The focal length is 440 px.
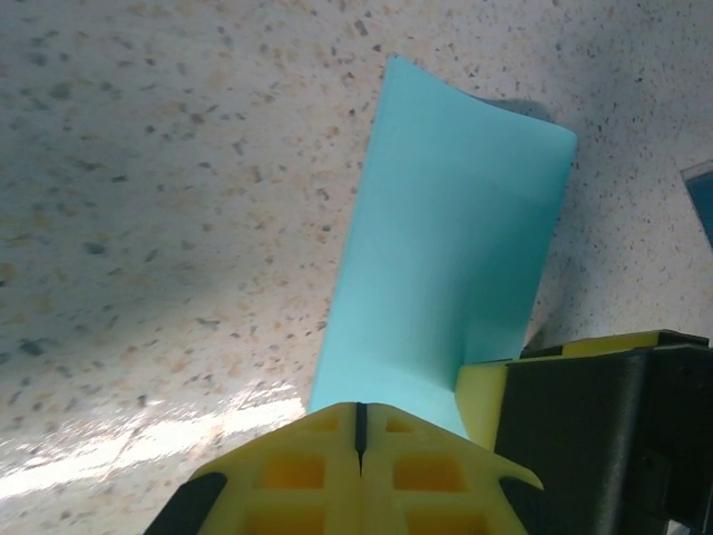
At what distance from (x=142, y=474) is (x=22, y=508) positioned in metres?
0.03

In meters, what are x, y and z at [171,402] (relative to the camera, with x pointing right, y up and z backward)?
(-0.051, -0.038, -0.120)

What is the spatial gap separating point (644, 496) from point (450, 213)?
0.10 m

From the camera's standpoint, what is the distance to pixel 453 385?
0.18 meters

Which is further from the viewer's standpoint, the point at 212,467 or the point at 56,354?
the point at 56,354

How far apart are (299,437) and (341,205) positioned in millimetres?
81

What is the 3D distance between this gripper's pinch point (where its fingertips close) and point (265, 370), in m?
0.05

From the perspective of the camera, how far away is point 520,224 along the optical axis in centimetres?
19.2

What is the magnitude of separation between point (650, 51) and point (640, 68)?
0.01 metres

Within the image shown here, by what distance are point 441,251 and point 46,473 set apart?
0.451 ft

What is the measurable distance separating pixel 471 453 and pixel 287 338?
0.259 feet

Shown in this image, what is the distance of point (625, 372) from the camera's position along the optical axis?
114mm

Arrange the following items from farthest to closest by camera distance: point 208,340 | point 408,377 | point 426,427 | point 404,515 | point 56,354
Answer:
point 408,377 > point 208,340 > point 56,354 > point 426,427 > point 404,515

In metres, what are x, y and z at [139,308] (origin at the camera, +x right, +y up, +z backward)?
(-0.056, -0.011, -0.111)

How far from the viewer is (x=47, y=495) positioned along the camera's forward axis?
0.350 feet

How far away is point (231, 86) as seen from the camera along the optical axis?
0.11 metres

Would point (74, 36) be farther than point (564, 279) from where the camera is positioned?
No

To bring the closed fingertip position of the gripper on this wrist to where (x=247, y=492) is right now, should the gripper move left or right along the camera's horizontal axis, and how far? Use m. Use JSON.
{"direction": "left", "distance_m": 0.016}

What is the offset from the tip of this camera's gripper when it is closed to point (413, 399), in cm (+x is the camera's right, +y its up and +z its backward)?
(2.2, -1.9, -8.0)

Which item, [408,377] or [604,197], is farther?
[604,197]

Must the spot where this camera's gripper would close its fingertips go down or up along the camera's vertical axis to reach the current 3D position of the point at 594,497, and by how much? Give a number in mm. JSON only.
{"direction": "down", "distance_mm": 28}

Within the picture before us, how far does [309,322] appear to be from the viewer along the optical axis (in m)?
0.14

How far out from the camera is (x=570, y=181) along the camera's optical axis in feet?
0.68

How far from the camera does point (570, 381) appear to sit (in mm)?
123

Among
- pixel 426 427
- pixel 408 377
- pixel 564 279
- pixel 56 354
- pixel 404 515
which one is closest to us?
pixel 404 515

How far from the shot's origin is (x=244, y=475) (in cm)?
6.3

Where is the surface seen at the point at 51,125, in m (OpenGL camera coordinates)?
(-0.067, 0.031, -0.095)
